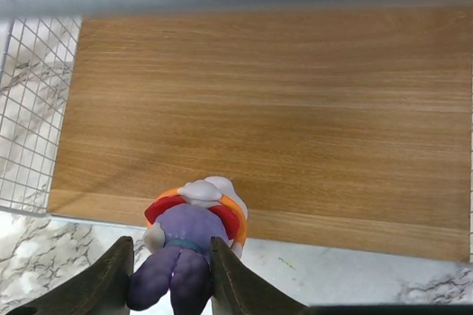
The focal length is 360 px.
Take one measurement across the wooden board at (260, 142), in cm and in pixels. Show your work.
Physical size ≈ 16.8 cm
Opposite edges: (258, 237), (263, 12)
Apparent size = sqrt((263 - 258)^2 + (237 - 12)^2) = 225 px
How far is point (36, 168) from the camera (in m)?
0.300
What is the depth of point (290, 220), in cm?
23.9
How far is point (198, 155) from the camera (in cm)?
25.8
